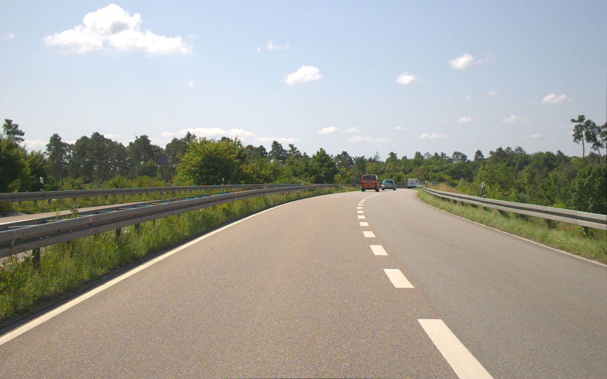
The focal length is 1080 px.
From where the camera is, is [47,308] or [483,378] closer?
[483,378]

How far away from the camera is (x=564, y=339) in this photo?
1030 centimetres

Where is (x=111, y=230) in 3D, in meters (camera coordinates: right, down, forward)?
(-3.04, 0.71, 17.34)

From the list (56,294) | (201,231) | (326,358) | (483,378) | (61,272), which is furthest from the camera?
(201,231)

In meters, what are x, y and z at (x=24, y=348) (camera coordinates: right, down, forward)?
(-2.38, 1.39, 9.30)

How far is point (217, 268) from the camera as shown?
56.6 feet

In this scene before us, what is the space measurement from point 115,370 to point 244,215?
1099 inches

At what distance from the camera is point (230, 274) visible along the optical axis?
53.0 ft

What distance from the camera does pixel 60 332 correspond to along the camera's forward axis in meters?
10.2

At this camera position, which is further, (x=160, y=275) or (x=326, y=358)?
(x=160, y=275)

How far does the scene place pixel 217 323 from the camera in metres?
10.9

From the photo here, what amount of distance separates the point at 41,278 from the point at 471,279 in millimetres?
6254

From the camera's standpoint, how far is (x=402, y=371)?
8420mm

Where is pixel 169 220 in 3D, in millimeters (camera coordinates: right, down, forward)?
(-2993, 782, 24504)

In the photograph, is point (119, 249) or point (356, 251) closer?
point (119, 249)

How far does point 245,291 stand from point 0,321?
3.99m

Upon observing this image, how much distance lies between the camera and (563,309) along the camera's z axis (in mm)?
12812

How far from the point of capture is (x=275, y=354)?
30.2 ft

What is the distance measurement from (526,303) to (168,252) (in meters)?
8.92

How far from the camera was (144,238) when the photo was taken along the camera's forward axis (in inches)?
844

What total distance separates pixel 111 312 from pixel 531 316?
4.61 m

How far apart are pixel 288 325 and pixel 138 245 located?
7.93 metres

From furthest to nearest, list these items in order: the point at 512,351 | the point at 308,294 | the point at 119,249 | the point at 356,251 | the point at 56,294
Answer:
the point at 356,251 → the point at 119,249 → the point at 308,294 → the point at 56,294 → the point at 512,351
